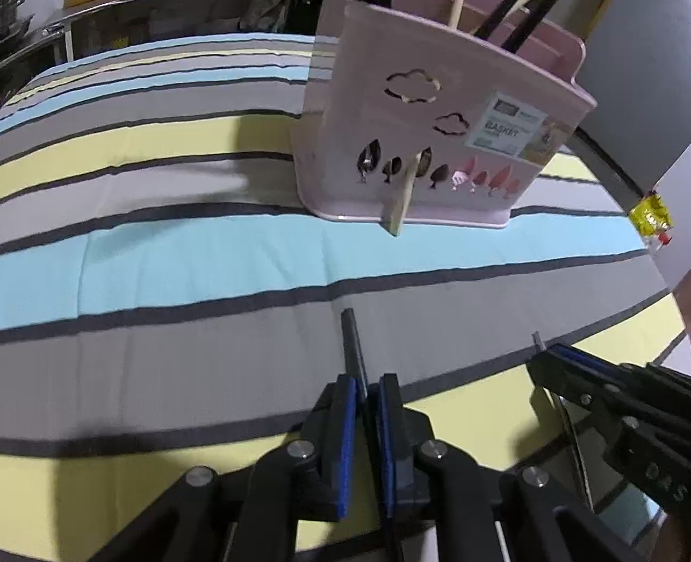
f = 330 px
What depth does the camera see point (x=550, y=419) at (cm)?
approximately 13.4 centimetres
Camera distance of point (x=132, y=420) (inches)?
approximately 3.8 inches
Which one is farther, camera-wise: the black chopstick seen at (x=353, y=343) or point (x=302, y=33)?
point (x=302, y=33)
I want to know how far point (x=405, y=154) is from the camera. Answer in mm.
approximately 150 millimetres
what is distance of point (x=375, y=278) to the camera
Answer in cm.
approximately 15.5 centimetres
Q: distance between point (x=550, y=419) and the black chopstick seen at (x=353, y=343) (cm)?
approximately 11.0 centimetres
